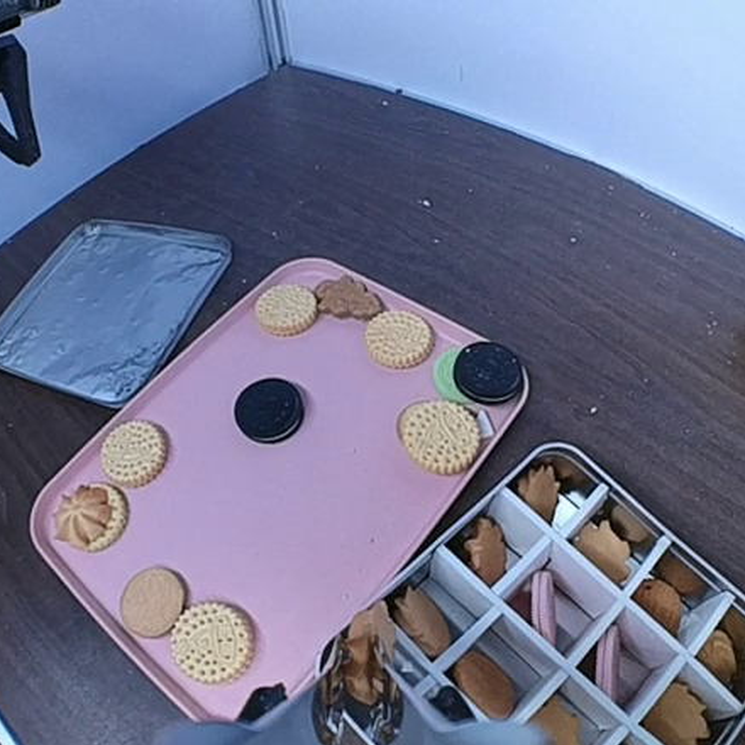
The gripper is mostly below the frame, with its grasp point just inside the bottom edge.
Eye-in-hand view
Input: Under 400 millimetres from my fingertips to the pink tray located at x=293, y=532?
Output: yes
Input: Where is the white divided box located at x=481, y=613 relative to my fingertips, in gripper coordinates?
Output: 64 millimetres to the right; 117 millimetres down; 142 millimetres forward
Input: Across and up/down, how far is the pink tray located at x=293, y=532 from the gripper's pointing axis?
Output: 35 millimetres to the left; 120 millimetres down
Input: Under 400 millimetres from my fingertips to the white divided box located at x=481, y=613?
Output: yes
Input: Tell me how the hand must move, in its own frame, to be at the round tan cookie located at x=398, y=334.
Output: 32 millimetres to the right; 31 millimetres down; 325 millimetres forward
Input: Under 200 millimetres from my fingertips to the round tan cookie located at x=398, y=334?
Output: no
